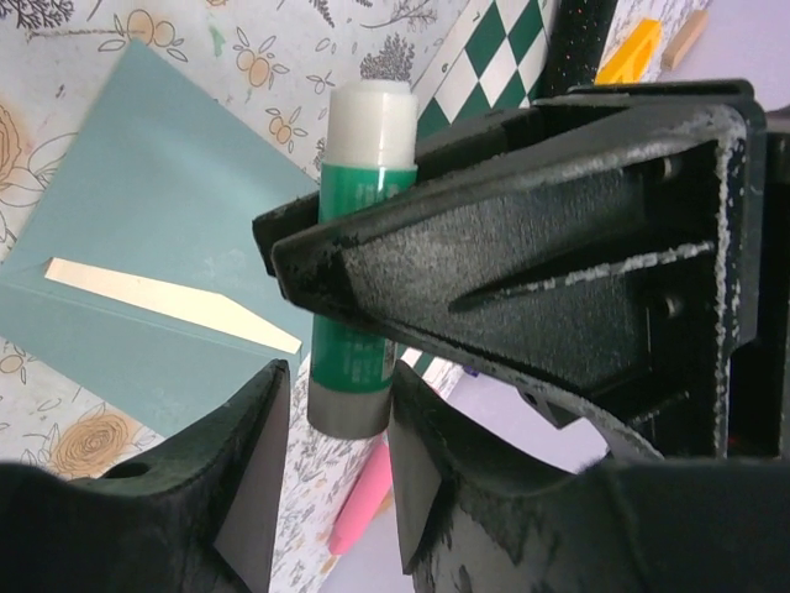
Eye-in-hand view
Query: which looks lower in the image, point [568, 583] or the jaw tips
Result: point [568, 583]
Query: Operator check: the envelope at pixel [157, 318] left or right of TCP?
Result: left
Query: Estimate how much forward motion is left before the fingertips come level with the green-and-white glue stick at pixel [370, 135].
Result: around 0.6 centimetres
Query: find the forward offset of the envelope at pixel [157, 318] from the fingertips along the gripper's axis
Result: around 9.0 centimetres
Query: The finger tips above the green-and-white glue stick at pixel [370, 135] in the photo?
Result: no
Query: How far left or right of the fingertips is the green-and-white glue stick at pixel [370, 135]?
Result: right 0.7 centimetres
